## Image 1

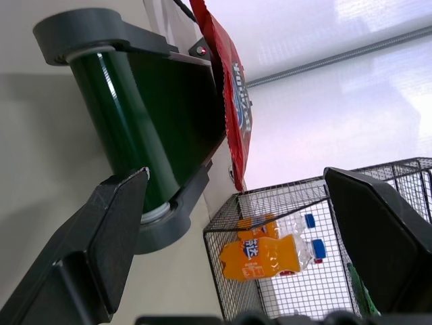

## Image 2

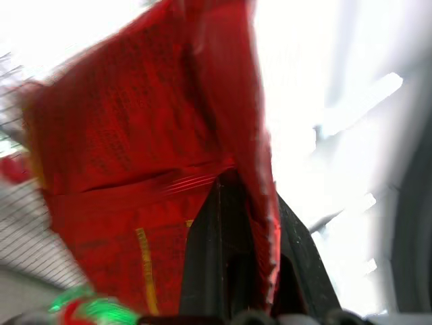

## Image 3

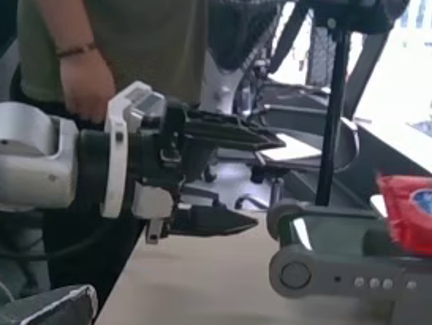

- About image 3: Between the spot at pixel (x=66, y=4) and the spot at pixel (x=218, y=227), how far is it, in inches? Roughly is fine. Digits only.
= 24
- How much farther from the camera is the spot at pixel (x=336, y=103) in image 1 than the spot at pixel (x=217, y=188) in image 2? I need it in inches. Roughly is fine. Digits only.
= 26
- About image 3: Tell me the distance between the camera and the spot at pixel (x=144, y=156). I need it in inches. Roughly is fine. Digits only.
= 16
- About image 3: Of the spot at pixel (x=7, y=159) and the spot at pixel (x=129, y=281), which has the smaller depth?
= spot at pixel (x=7, y=159)
